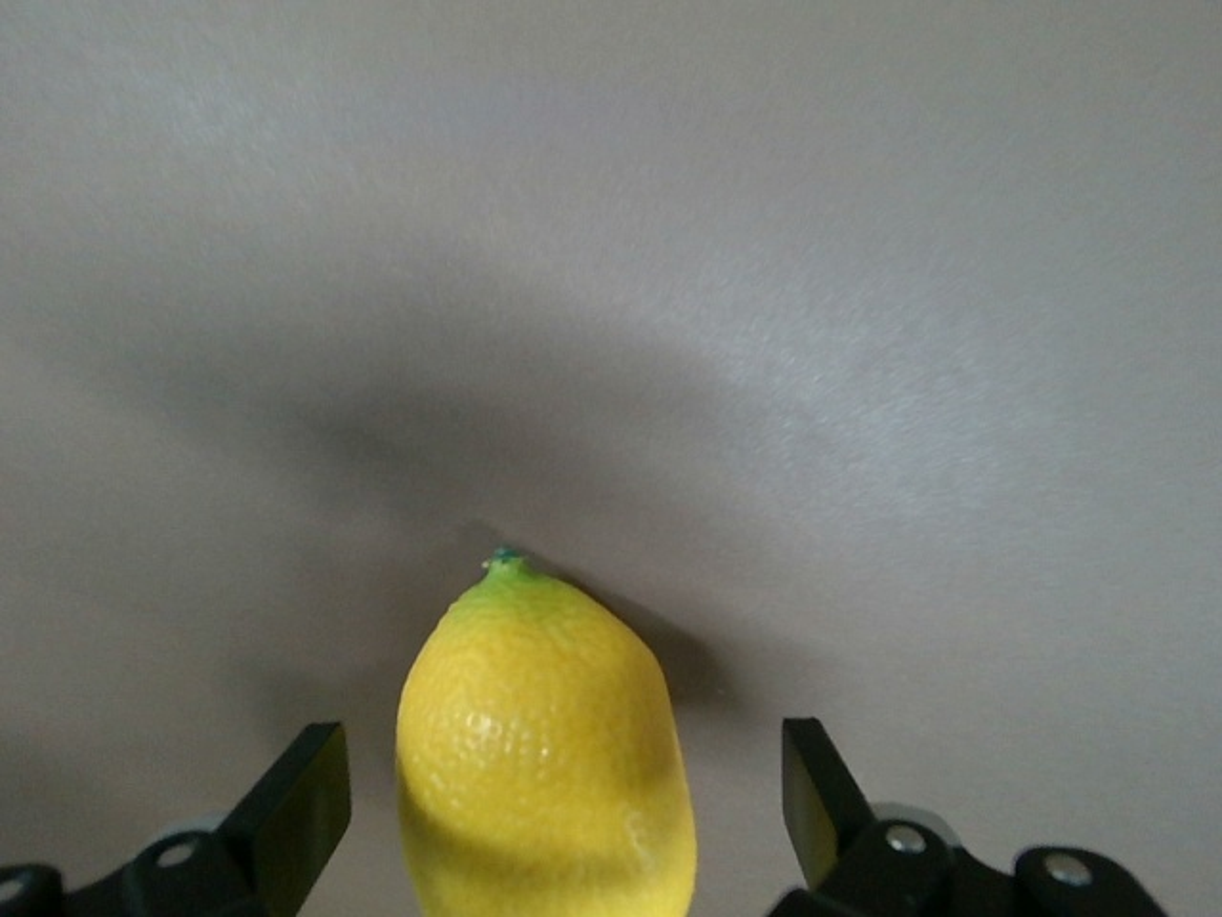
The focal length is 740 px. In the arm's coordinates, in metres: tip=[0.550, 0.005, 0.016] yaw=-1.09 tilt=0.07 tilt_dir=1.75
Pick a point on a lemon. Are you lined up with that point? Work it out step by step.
Lemon: pixel (545, 753)
Where the gripper would land: (567, 730)
Gap right in the image ~ 0.001 m
Gap up in the image ~ 0.011 m (measured in the arm's xy plane; from this camera angle, the point appears below the landing spot)
Image right, in the arm's axes = (cos(yaw), sin(yaw)) = (cos(-1.09), sin(-1.09)) = (0.462, -0.887)
Image up, in the arm's axes = (-sin(yaw), cos(yaw)) = (0.887, 0.462)
Move = gap right * image right + gap up * image up = 0.001 * (0.462, -0.887) + 0.011 * (0.887, 0.462) = (0.010, 0.004) m
Goal = tip + move = (0.550, 0.005) + (0.010, 0.004) = (0.560, 0.009) m
Distance to move = sqrt(0.010**2 + 0.004**2) = 0.011 m
Lined up (within 0.02 m)? 0.011 < 0.02, so yes
